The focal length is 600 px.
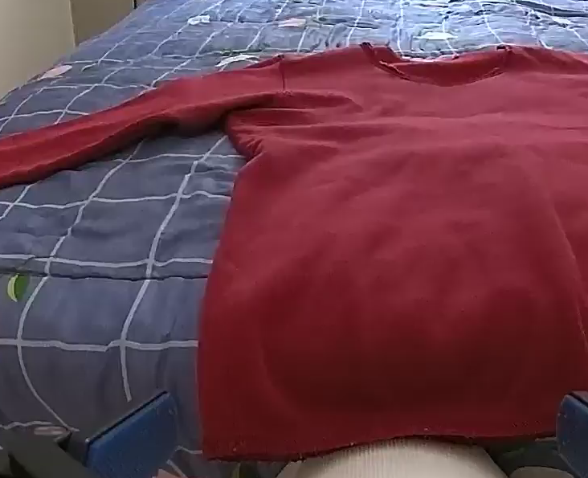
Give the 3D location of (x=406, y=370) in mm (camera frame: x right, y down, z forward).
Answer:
(51, 61, 266)

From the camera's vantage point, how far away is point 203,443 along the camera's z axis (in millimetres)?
262

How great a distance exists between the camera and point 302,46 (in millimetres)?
726

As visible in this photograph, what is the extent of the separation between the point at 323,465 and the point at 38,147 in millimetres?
378

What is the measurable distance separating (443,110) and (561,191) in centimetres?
19.6

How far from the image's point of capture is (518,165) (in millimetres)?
374

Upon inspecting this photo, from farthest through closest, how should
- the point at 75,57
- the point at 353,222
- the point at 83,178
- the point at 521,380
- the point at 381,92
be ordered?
the point at 75,57 → the point at 381,92 → the point at 83,178 → the point at 353,222 → the point at 521,380

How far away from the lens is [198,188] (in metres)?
0.401

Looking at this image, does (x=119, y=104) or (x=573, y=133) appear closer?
(x=573, y=133)

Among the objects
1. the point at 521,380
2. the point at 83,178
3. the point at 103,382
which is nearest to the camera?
the point at 521,380

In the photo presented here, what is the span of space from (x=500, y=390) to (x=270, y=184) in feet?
0.670

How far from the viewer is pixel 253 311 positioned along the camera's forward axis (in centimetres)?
28.7

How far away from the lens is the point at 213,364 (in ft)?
0.897

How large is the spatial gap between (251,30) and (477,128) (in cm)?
46.1

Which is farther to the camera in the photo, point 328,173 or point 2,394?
point 328,173

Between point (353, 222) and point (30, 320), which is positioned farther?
point (353, 222)

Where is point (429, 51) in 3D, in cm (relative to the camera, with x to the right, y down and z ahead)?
(16.6, -23.6, 71.0)

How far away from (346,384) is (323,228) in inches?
4.13

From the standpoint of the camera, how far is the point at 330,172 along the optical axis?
410 millimetres

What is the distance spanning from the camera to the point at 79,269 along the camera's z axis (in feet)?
1.108

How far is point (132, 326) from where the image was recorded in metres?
0.298

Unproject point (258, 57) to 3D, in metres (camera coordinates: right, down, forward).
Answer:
(-0.046, -0.215, 0.687)
